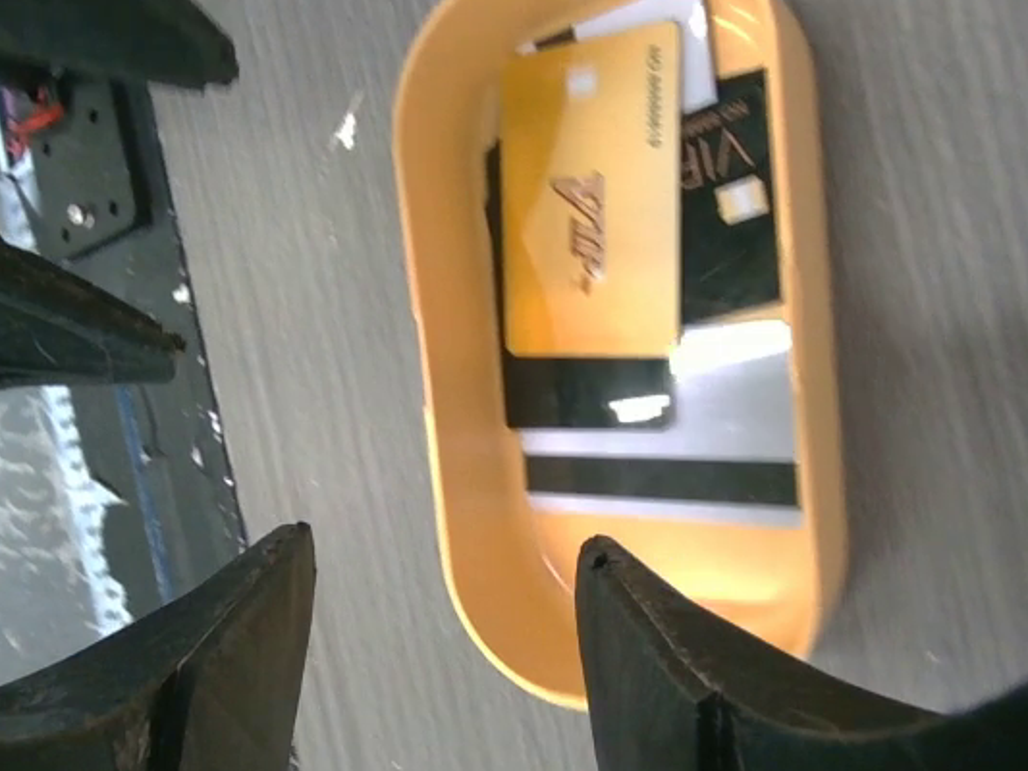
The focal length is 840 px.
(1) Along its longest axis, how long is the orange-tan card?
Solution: 8.5 cm
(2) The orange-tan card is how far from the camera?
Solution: 22.7 cm
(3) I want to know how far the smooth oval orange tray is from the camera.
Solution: 22.8 cm
